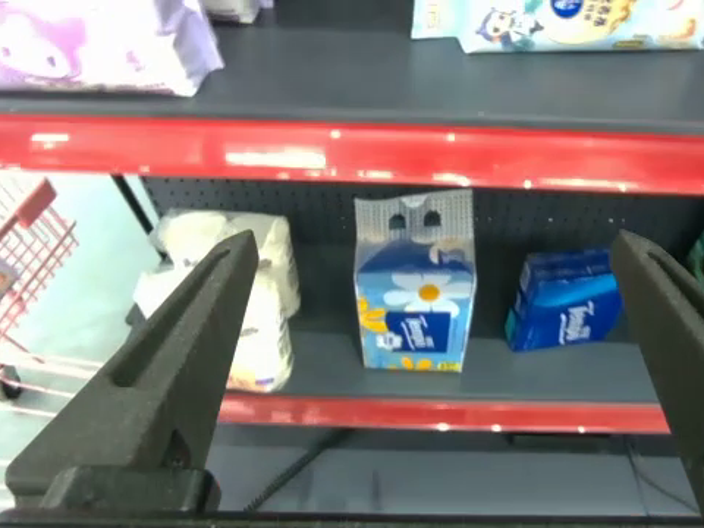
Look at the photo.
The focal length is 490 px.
the blue flower-print tissue box how wide
About 5.2 inches, judging by the image.
Give me the range from the camera to the dark blue pack.
Roughly 23.8 inches.
how far away is the blue flower-print tissue box from the camera in this shot
Its depth is about 21.6 inches.
